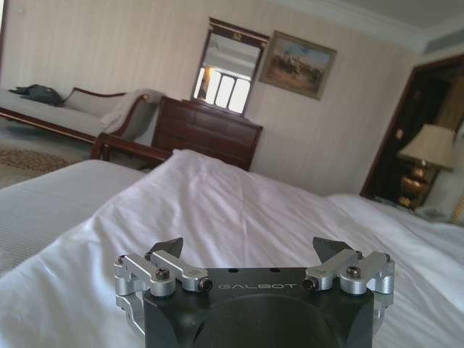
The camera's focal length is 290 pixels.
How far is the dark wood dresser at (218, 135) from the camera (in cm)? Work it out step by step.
True span ≈ 113.6 cm
Edges: (157, 121), (256, 144)
Span in pixels = √((256 − 157)² + (144 − 121)²) = 102 px
Distance from the camera = focal length × true span / span in pixels = 290 × 113.6 / 102 = 323.0 cm
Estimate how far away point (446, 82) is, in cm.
311.6
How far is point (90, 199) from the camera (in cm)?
112.6
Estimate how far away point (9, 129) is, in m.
3.144
